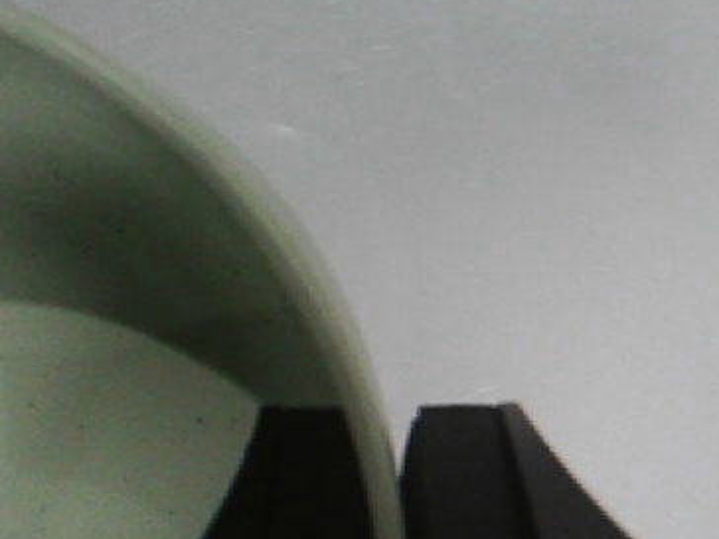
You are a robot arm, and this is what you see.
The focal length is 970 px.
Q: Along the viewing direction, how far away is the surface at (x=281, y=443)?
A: It's about 10.8 centimeters away.
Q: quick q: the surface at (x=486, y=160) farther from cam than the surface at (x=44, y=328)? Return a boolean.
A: True
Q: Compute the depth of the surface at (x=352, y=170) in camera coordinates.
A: Approximately 23.5 centimeters.
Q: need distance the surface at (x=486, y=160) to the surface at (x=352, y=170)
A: My estimate is 3.3 centimeters.
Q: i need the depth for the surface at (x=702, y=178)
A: Estimated at 23.2 centimeters.
